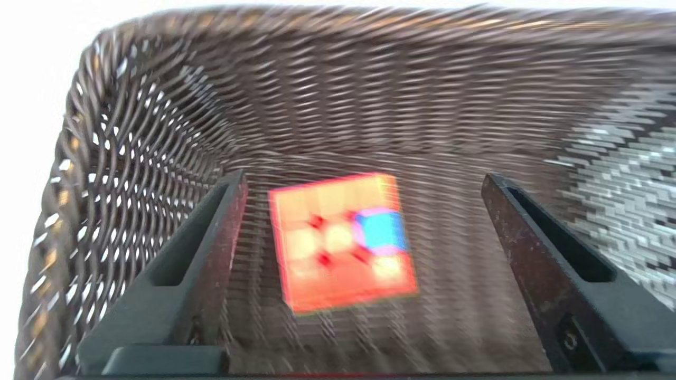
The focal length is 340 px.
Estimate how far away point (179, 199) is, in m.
0.20
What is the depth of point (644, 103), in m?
0.17
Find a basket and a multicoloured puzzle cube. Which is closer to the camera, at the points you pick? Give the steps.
Basket: pixel (301, 95), depth ≈ 19.3 cm
Multicoloured puzzle cube: pixel (346, 263), depth ≈ 16.1 cm
Comparison: 16.1 < 19.3
Closer to the camera: multicoloured puzzle cube
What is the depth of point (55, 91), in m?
0.25
